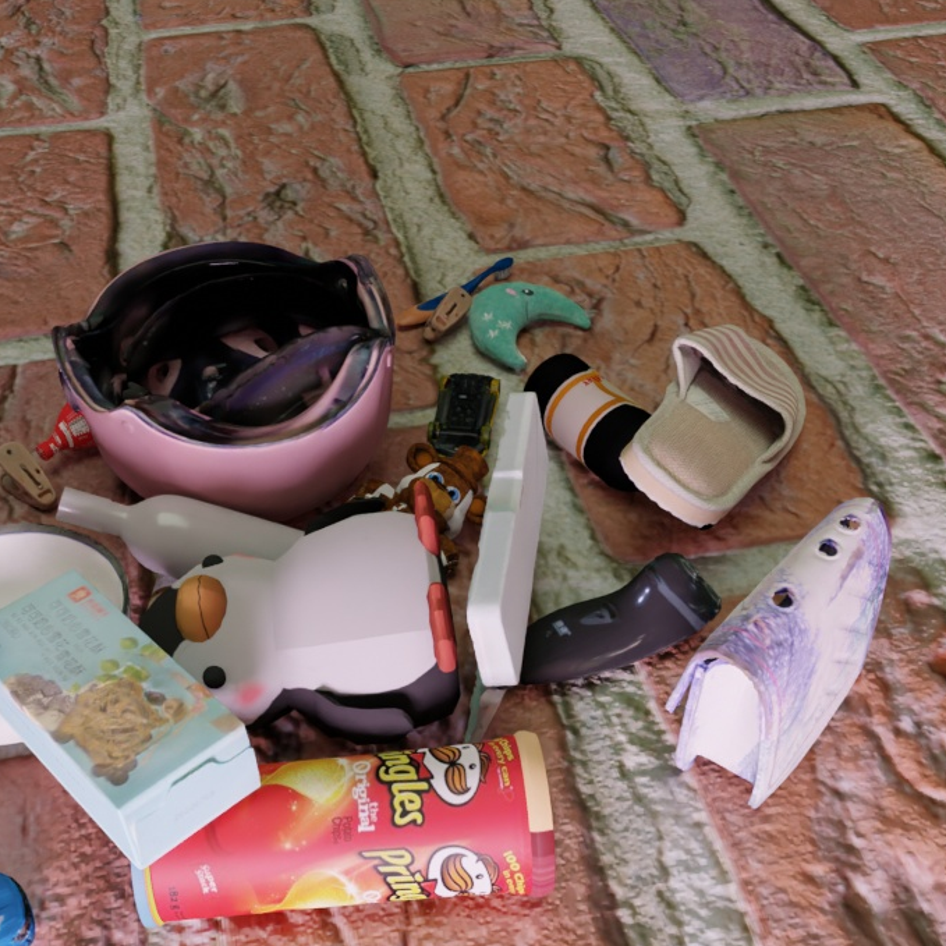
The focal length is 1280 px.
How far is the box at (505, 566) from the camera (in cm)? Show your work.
Endpoints: (527, 391), (480, 739)
Physical size ≈ 21.6 cm
Apparent size = √((527 − 480)² + (739 − 391)²) = 351 px
Depth = focal length × physical size / apparent size = 1280 × 21.6 / 351 = 78.8 cm
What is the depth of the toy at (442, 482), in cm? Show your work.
Endpoints: (356, 496), (454, 566)
Physical size ≈ 8.3 cm
Apparent size = √((454 − 356)² + (566 − 496)²) = 120 px
Depth = focal length × physical size / apparent size = 1280 × 8.3 / 120 = 88.5 cm
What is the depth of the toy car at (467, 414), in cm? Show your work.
Endpoints: (453, 373), (453, 453)
Physical size ≈ 6.1 cm
Apparent size = 453 − 373 = 80 px
Depth = focal length × physical size / apparent size = 1280 × 6.1 / 80 = 97.6 cm
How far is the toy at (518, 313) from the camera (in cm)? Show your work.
Endpoints: (477, 350), (563, 294)
Physical size ≈ 8.6 cm
Apparent size = √((563 − 477)² + (350 − 294)²) = 103 px
Depth = focal length × physical size / apparent size = 1280 × 8.6 / 103 = 106.9 cm
